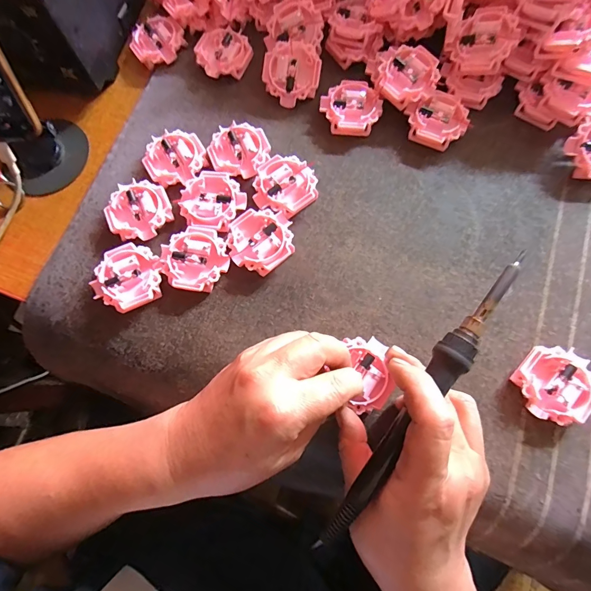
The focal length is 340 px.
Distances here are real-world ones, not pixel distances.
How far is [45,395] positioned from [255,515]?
0.424 metres

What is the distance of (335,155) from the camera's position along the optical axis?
0.315 meters

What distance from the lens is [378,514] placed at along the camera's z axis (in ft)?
0.641

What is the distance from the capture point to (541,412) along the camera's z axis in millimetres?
245

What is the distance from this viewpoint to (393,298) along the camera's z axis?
0.278 meters

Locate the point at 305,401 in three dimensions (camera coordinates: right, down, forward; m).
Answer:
(0.006, 0.060, 0.194)

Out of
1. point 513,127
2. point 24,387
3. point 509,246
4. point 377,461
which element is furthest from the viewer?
point 24,387

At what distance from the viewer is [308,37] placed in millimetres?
324

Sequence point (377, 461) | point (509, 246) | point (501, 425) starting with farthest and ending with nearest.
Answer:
point (509, 246) → point (501, 425) → point (377, 461)

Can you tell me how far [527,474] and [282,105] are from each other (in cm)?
36.3

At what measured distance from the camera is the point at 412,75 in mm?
305

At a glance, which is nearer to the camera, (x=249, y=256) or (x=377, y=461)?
(x=377, y=461)

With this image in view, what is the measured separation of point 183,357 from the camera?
0.270 m

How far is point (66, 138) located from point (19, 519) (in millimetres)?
320

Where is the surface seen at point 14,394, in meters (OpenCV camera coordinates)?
(-0.432, 0.151, 0.527)

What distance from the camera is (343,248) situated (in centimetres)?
29.1

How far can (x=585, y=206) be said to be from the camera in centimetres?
29.6

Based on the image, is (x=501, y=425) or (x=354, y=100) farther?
(x=354, y=100)

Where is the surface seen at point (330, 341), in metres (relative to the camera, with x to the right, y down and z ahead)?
(0.023, 0.030, 0.226)

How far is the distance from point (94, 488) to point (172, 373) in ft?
0.282

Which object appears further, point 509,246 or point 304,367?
point 509,246

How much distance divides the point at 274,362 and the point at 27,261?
25.9 centimetres

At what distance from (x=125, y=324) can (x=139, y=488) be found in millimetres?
122
